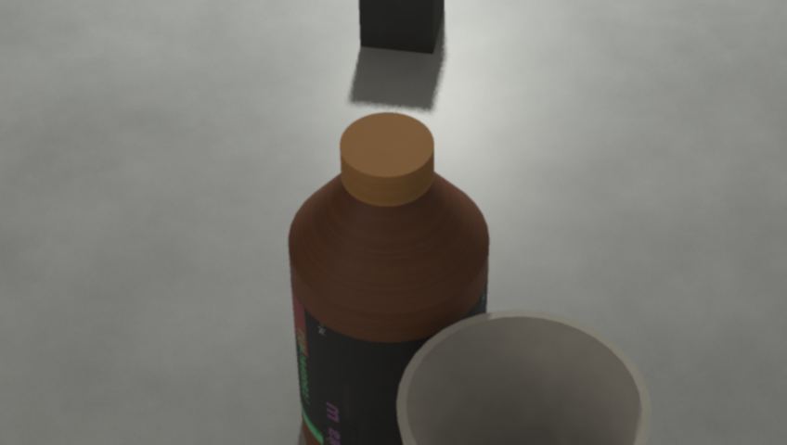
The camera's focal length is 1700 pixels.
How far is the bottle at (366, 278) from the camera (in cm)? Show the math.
True size ≈ 6.5 cm
Endpoints: (290, 278), (487, 278)
Apparent size = 487 - 290 = 197 px
Depth = focal length × true size / apparent size = 1700 × 6.5 / 197 = 56.1 cm
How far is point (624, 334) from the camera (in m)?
0.67
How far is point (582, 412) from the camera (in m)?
0.57
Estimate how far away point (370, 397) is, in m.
0.58
